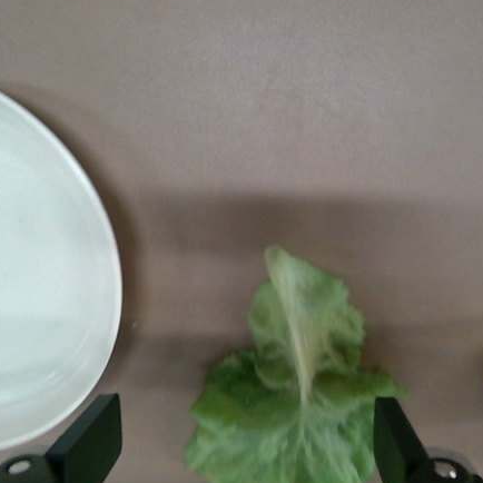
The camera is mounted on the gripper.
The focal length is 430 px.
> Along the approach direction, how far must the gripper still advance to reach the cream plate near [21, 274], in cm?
7.2 centimetres
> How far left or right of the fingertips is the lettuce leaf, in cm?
1.2 centimetres right
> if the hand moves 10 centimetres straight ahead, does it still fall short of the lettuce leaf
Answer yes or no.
No
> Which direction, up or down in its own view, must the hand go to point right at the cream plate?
Up
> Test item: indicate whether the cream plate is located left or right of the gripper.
Left
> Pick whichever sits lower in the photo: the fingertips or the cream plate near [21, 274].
The fingertips
